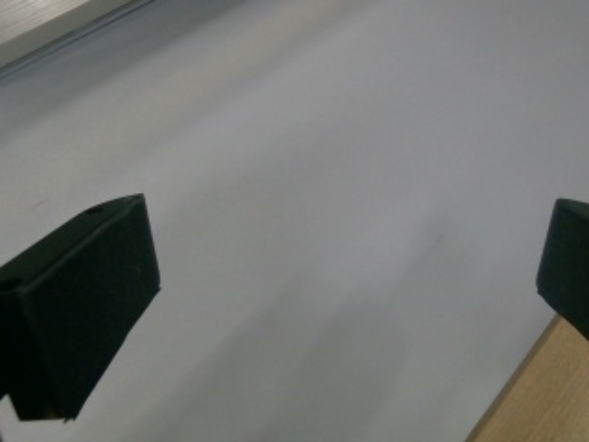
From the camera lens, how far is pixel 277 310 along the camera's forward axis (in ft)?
0.444

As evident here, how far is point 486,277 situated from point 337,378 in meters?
0.062

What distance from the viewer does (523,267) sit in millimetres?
136

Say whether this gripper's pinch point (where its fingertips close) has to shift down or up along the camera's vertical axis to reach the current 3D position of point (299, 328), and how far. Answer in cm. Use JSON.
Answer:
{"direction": "down", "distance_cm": 3.3}

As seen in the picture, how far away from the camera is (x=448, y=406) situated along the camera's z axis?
11.6 cm

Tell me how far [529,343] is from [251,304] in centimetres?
9.2

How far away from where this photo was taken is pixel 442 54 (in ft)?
0.637

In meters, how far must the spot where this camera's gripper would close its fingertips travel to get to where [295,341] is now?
0.045

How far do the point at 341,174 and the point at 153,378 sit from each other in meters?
0.099

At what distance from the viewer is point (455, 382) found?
119mm

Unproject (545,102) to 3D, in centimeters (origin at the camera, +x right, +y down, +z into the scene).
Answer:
(11.5, -5.4, 17.4)

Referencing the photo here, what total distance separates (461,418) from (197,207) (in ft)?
0.383

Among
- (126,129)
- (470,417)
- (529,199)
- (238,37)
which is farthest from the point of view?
(238,37)

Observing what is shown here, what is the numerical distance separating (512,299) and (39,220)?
0.178 m

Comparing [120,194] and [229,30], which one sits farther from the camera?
[229,30]

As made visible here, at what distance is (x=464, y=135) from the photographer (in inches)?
6.60

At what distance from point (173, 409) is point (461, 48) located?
201mm

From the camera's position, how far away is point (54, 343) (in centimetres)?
6.6

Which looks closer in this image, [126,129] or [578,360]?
[578,360]

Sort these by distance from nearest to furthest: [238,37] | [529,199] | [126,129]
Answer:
[529,199], [126,129], [238,37]

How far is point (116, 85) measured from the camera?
0.199 metres

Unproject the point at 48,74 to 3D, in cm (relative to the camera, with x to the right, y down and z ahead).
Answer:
(-12.2, -7.3, 20.6)

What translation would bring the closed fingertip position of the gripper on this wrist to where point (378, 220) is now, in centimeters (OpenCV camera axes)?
(1.5, -0.2, 3.9)

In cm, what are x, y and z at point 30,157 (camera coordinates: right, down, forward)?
(-11.4, -2.7, 17.9)

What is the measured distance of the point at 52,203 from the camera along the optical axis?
16.5cm

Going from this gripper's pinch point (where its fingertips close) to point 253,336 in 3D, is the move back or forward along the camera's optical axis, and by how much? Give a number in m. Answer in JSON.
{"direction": "forward", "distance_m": 0.021}
